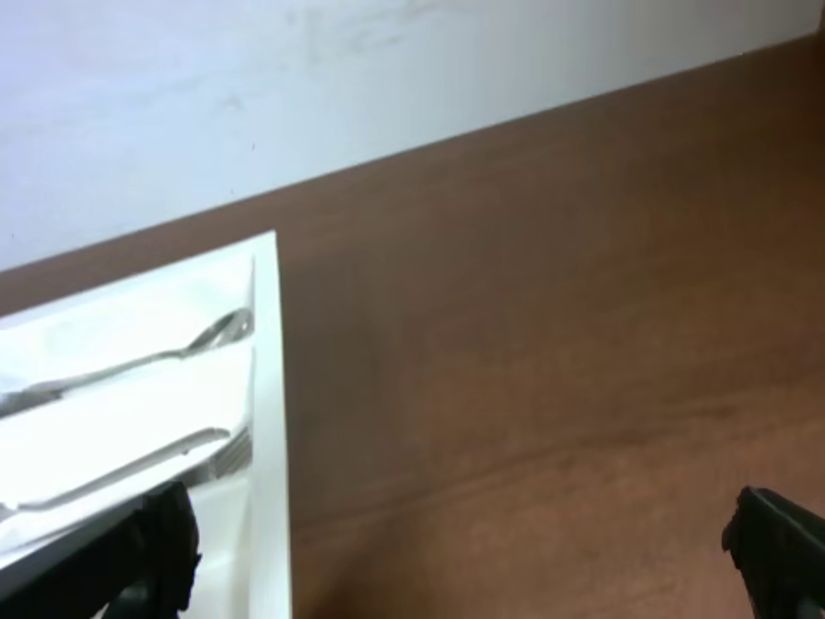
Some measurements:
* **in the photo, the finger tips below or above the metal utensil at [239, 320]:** below
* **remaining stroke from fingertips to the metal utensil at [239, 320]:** 29.6 cm
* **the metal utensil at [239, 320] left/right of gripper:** left
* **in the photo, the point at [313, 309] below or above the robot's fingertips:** above
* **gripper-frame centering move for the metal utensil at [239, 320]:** left by 16.6 cm; down by 10.8 cm
